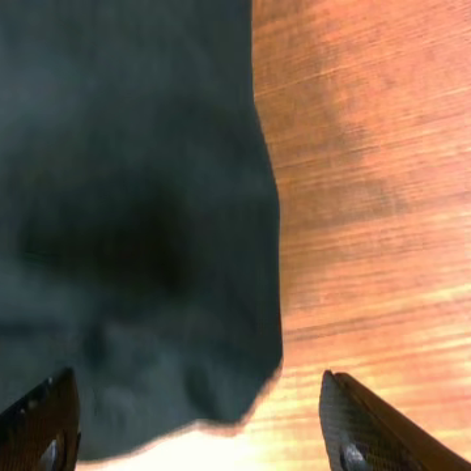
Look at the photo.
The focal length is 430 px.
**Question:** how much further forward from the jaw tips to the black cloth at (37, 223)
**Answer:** ~6.9 cm

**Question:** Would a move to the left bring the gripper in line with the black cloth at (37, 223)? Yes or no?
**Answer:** yes

